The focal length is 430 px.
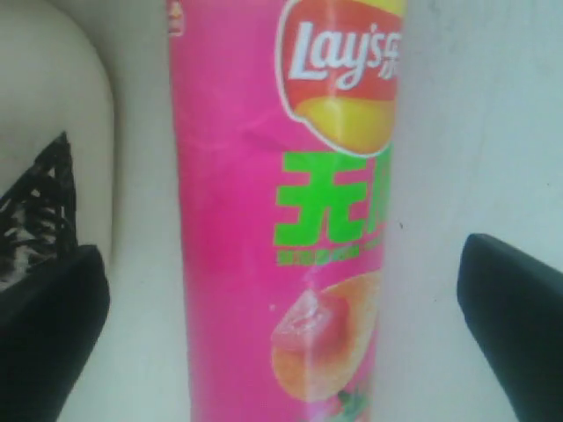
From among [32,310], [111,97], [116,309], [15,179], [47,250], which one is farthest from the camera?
[116,309]

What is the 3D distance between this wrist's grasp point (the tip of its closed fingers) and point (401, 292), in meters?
0.081

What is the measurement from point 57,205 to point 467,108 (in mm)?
156

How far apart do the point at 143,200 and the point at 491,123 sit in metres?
0.163

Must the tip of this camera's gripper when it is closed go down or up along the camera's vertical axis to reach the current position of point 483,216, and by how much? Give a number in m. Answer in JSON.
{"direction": "up", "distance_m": 0.022}

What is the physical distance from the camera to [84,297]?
10.6 centimetres

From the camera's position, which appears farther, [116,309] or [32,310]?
[116,309]

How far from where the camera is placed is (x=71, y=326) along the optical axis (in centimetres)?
10.1

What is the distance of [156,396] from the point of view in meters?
0.252

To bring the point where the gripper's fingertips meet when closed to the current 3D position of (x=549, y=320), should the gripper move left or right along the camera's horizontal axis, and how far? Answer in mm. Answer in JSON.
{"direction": "right", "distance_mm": 49}

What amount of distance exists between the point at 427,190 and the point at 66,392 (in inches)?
5.31

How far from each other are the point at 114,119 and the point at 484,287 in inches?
7.14

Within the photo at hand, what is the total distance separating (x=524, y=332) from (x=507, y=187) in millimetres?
83

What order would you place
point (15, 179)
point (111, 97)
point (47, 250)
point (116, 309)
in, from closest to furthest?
point (15, 179) → point (47, 250) → point (111, 97) → point (116, 309)

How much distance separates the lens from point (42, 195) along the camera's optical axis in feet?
0.515

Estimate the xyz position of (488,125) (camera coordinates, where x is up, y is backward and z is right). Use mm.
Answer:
(24, -156, 75)

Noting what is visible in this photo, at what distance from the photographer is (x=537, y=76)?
0.147m

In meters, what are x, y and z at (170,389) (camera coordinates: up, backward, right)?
(-0.112, -0.247, -0.062)

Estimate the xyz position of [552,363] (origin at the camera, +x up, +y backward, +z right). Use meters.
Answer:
(-0.031, -0.080, 0.050)

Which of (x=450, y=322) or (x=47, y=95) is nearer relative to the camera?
(x=47, y=95)

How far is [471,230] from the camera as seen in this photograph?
0.546 ft

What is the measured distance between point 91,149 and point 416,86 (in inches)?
5.10

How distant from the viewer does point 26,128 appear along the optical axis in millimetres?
145

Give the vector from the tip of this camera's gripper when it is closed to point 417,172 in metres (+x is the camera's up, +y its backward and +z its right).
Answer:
(0.039, -0.049, 0.052)

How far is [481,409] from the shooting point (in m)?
0.181

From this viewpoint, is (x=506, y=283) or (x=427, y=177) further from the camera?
(x=427, y=177)

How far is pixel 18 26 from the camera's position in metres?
0.152
